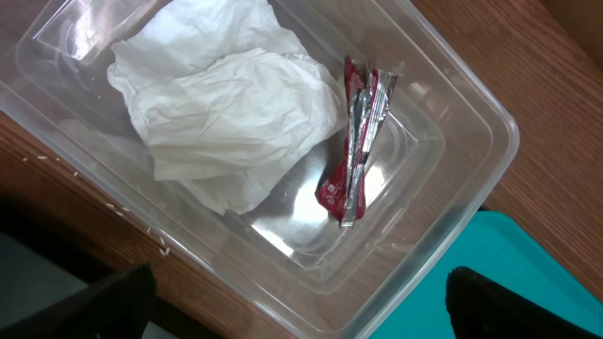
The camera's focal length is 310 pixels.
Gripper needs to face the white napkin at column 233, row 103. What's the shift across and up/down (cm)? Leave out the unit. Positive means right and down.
[-5.1, -1.8]

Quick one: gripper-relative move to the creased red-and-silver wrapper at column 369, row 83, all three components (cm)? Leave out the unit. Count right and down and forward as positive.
[+4.3, -3.6, +13.2]

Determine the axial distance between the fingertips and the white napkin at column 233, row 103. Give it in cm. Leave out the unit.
15.2

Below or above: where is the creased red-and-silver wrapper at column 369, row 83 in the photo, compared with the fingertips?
above

